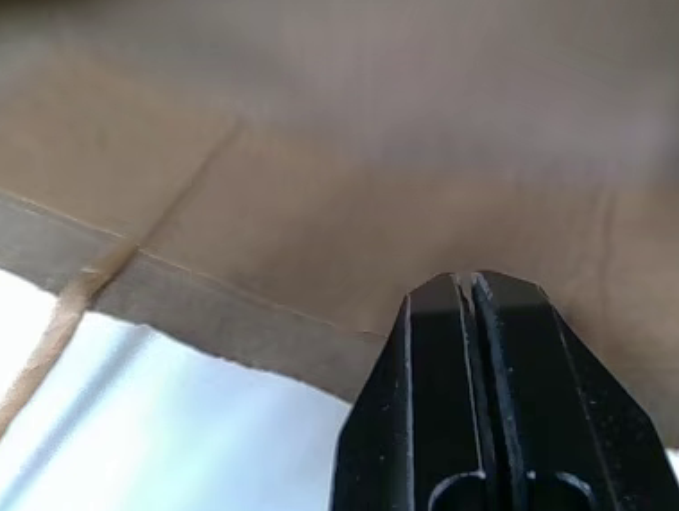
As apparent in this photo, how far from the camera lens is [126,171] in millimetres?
129

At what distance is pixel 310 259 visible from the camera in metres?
0.117

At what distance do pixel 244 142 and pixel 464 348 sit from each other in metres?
0.077

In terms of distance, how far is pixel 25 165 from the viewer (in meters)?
0.129

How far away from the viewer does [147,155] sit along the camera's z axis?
0.133 m

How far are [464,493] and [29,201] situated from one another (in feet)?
0.307

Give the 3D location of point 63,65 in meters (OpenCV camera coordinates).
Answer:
(-0.058, -0.040, 0.151)

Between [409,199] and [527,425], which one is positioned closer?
[527,425]

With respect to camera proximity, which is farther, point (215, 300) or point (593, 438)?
point (215, 300)

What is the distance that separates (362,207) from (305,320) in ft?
0.083

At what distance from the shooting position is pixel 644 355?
9.5cm

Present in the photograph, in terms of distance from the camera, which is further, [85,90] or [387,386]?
[85,90]

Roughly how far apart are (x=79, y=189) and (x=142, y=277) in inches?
0.87

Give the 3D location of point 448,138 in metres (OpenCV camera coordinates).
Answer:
(0.021, -0.023, 0.136)

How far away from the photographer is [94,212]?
12.2cm

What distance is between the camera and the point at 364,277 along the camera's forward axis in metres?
0.115

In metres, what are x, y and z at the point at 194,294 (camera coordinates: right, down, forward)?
(-0.023, 0.006, 0.114)

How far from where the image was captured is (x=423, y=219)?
4.82 inches

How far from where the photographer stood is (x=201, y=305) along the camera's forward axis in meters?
0.113

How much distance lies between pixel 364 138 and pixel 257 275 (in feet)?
0.126
